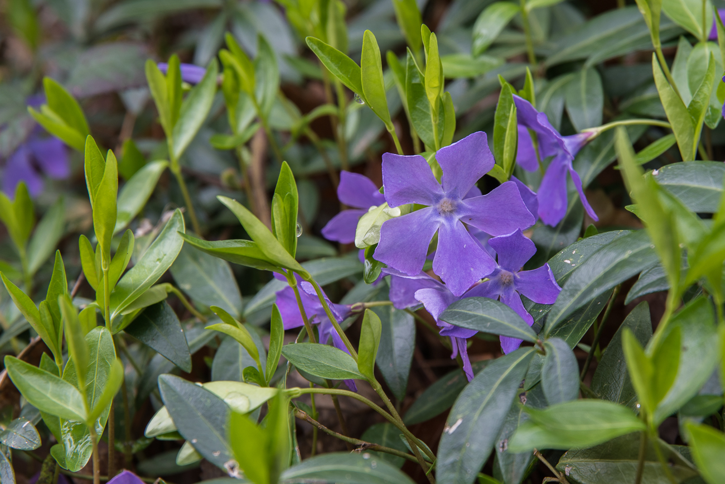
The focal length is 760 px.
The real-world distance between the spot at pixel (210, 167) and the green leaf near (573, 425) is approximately 24.1 centimeters.
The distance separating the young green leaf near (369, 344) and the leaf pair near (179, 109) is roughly 12.6 centimeters.
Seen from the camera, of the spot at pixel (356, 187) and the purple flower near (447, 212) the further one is the spot at pixel (356, 187).
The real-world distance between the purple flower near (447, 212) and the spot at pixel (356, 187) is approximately 5.2 centimeters.
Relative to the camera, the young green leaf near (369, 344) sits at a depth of 18.5 centimeters.
